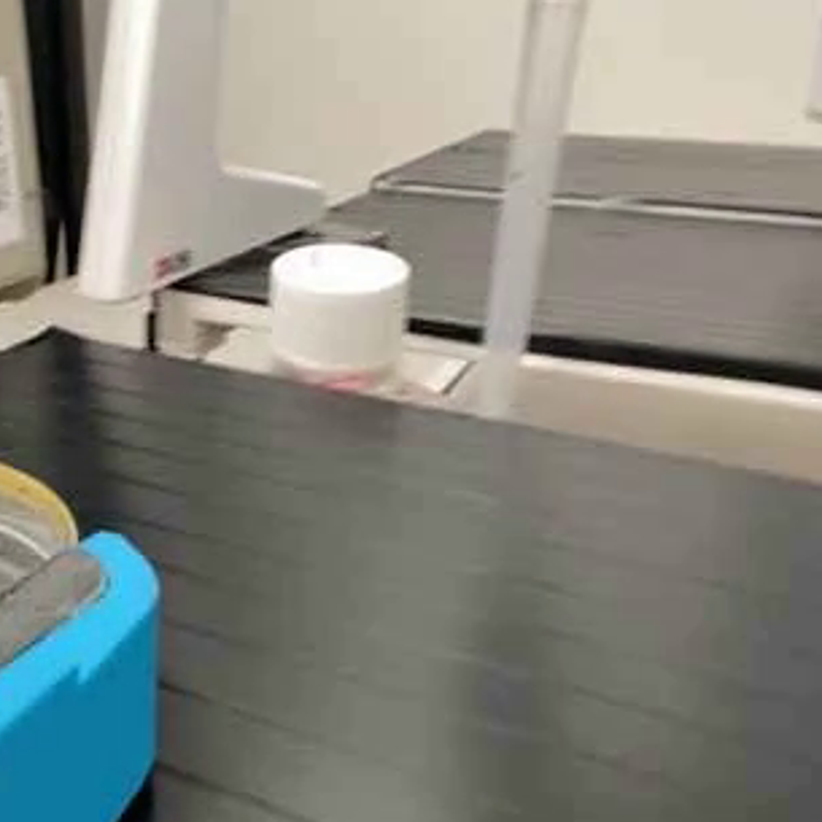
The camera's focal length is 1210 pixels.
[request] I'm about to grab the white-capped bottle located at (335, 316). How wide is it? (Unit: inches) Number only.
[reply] 1.6
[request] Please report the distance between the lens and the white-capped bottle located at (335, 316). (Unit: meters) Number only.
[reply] 0.357
